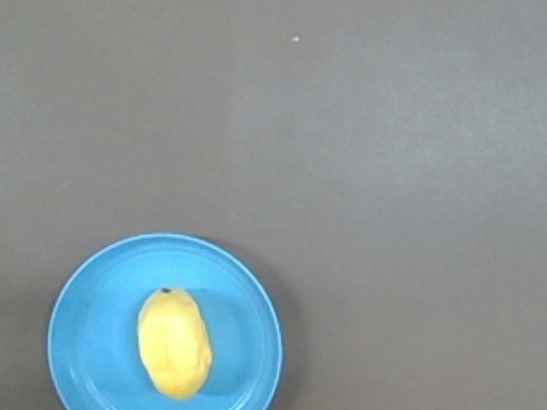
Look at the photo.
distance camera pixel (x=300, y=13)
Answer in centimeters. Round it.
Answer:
61 centimetres
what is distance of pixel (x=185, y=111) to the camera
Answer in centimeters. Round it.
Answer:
62 centimetres
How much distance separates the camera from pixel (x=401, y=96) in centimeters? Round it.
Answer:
60 centimetres
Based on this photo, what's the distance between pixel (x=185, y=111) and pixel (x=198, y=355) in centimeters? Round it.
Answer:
20 centimetres
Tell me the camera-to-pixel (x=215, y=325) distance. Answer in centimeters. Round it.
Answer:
61 centimetres
